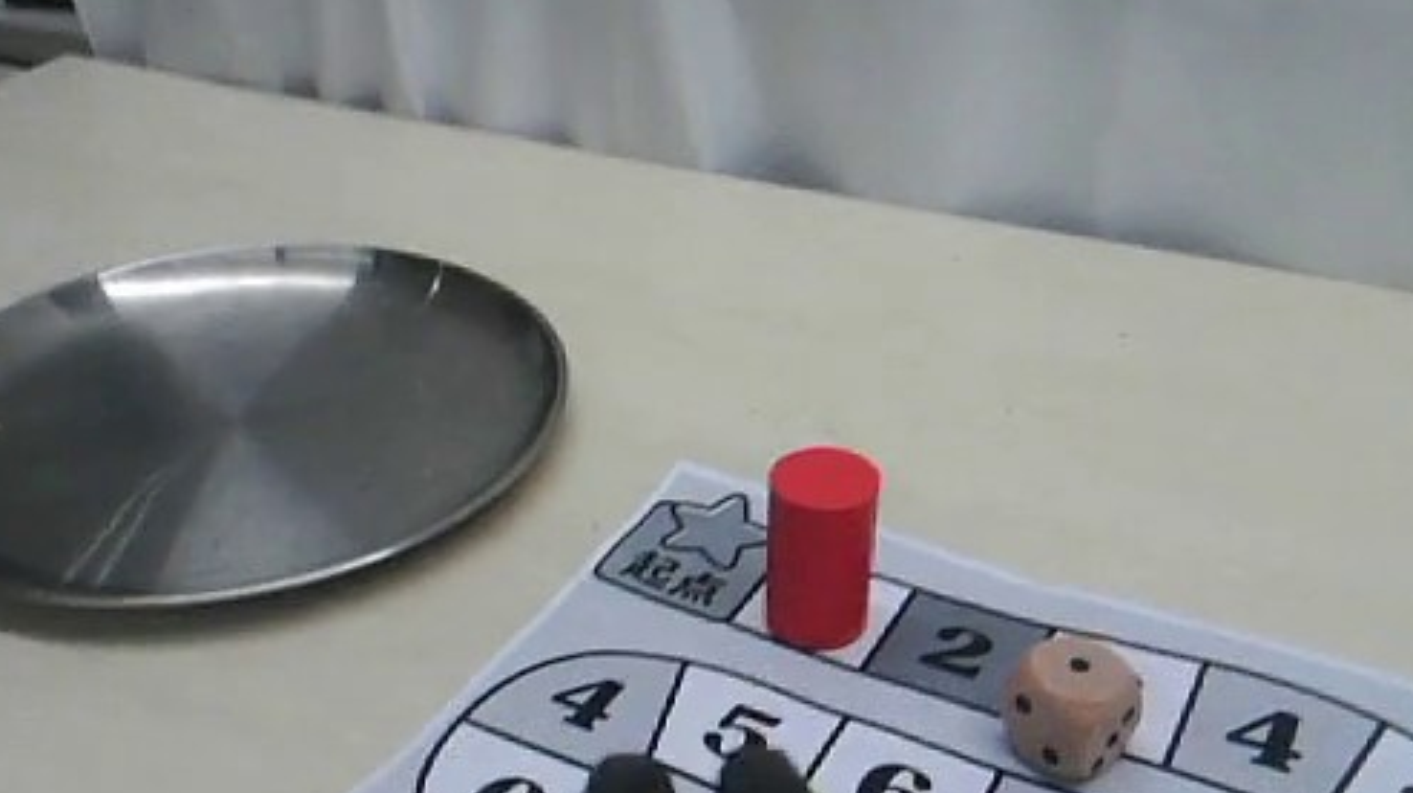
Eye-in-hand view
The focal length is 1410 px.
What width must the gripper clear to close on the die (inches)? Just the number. 1.4
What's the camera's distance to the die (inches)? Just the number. 15.3
